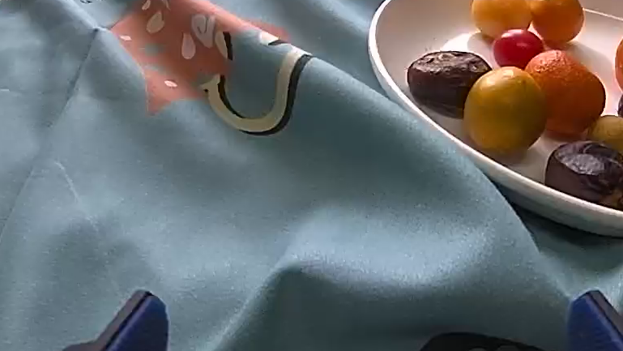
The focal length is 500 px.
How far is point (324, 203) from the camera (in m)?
0.20
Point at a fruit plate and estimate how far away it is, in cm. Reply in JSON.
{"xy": [426, 16], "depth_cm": 30.2}
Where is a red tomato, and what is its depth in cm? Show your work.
Position in the image: (520, 45)
Endpoints: (492, 49), (544, 49)
Apparent size = 544 - 492 = 52 px
Actual size: about 2.9 cm
Depth = focal length * actual size / apparent size = 500 * 2.9 / 52 = 27.9 cm
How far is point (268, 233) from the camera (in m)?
0.19
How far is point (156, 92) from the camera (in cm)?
23.2
